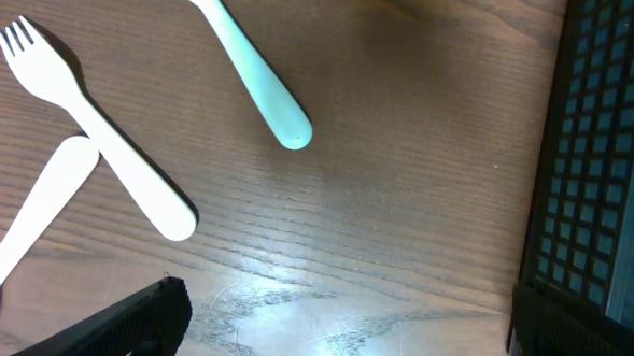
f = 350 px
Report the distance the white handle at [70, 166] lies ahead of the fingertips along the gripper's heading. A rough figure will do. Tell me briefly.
Roughly 5 inches ahead of the tips.
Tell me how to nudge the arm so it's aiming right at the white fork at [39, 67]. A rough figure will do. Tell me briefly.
7 inches to the left and 2 inches up, then it's aligned.
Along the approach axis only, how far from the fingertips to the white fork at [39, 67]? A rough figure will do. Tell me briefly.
Around 5 inches forward.
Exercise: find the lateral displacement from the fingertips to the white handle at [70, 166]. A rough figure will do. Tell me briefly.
Roughly 7 inches to the left for the white handle at [70, 166].
